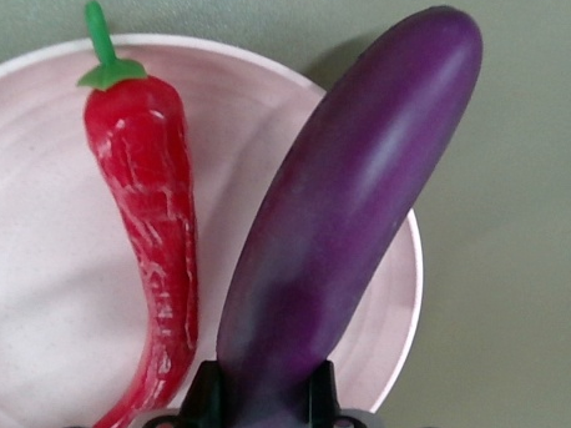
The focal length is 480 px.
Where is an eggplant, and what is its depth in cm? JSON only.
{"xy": [359, 162], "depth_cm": 12.4}
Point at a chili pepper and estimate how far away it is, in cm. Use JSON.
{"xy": [135, 122], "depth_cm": 14.6}
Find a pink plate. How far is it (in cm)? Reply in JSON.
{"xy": [19, 306], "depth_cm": 17.4}
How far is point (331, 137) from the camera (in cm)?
12.6
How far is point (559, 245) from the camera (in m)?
0.24
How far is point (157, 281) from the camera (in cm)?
17.0
